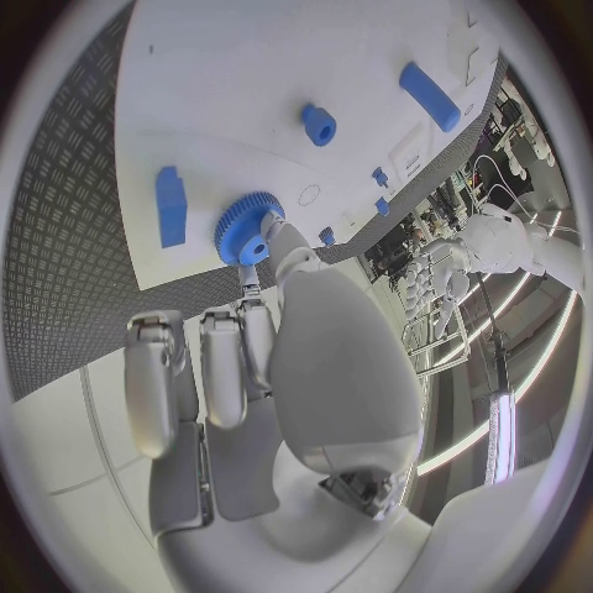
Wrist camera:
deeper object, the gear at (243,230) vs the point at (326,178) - the point at (326,178)
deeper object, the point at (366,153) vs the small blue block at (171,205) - the point at (366,153)
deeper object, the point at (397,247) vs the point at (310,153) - the point at (397,247)
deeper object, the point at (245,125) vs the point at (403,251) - the point at (403,251)
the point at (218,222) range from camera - 111 mm
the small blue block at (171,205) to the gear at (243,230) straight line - 65 mm
